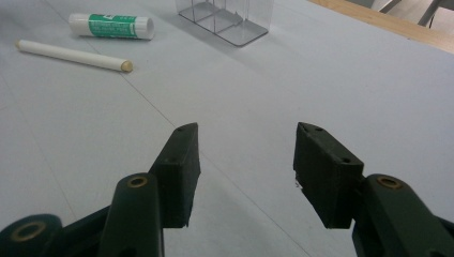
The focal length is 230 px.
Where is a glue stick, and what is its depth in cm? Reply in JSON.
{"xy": [95, 25], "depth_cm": 27.2}
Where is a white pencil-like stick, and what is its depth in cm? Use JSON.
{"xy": [82, 57], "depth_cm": 24.8}
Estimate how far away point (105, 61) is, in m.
0.242
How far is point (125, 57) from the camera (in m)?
0.264
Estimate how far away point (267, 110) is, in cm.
21.2
